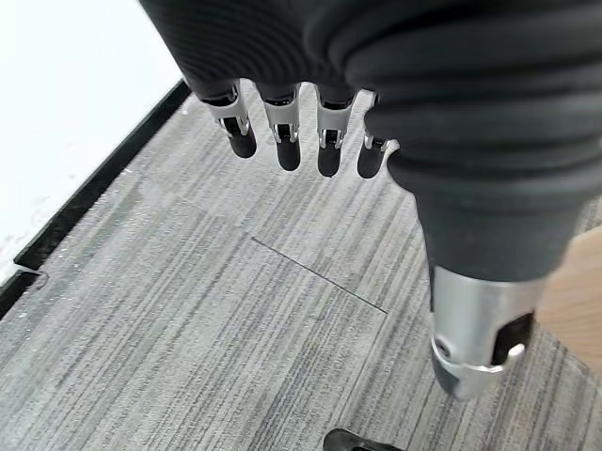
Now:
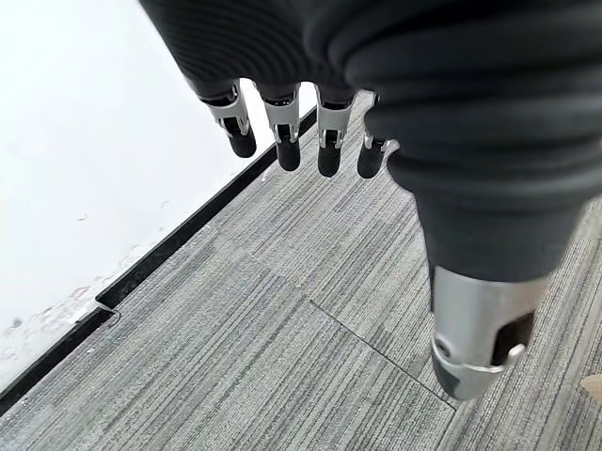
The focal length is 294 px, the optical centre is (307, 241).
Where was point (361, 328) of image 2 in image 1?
[303, 257]
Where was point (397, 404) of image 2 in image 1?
[338, 317]
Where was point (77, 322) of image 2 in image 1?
[0, 288]
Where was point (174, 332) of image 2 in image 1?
[111, 285]
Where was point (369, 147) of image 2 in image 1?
on the gripper
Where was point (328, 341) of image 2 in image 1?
[273, 273]
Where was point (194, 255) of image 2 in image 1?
[118, 203]
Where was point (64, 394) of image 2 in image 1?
[4, 361]
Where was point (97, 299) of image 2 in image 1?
[15, 261]
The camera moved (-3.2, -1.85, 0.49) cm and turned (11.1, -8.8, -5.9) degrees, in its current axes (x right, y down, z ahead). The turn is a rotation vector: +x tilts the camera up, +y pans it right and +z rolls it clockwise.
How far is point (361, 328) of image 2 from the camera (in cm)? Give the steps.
In image 1: (303, 257)
Lens distortion: small
With the camera's turn undone = (303, 257) rotated by (-11.1, 8.8, 5.9) degrees = (344, 318)
Parallax in x = 344 - 361 = -17 px
Pixels from centre = 344 - 307 = 37 px
Depth = (focal length * move right - pixels from centre * move ahead) / parallax = (294 * (-3.2) - 37 * 0.49) / (-17) = (-940.8 - 18.13) / (-17) = -958.93 / (-17) = 56.4 cm
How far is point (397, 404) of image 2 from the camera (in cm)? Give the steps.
In image 1: (338, 317)
Lens distortion: small
With the camera's turn undone = (338, 317) rotated by (-11.1, 8.8, 5.9) degrees = (377, 391)
Parallax in x = 377 - 397 = -20 px
Pixels from centre = 377 - 307 = 70 px
Depth = (focal length * move right - pixels from centre * move ahead) / parallax = (294 * (-3.2) - 70 * 0.49) / (-20) = (-940.8 - 34.3) / (-20) = -975.1 / (-20) = 48.8 cm
